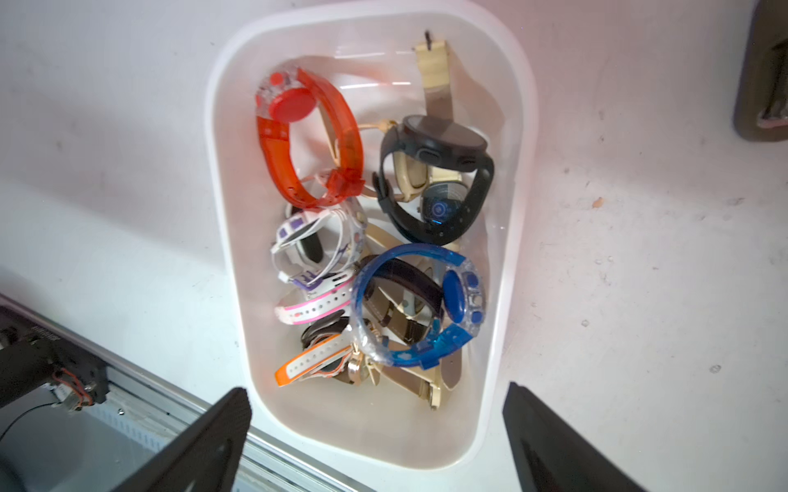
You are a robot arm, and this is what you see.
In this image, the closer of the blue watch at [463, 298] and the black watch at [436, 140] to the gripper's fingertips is the blue watch.
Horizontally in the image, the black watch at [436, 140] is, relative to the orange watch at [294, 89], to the right.
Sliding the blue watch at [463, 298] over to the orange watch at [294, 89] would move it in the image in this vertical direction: up.
